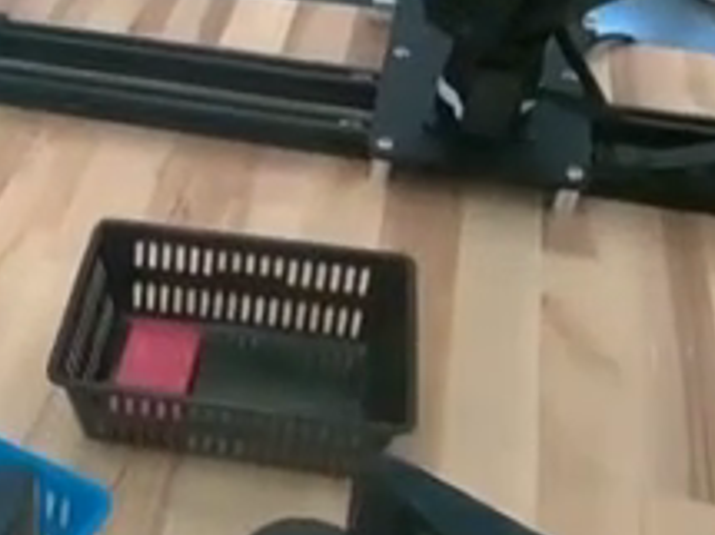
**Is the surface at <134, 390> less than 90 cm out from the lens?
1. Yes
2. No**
1. Yes

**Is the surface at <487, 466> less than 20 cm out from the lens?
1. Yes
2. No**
2. No

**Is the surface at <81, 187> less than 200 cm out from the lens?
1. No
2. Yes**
2. Yes

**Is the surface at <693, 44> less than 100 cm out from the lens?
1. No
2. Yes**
1. No

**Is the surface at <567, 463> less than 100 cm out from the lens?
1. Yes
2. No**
1. Yes

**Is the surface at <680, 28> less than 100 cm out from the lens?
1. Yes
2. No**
2. No

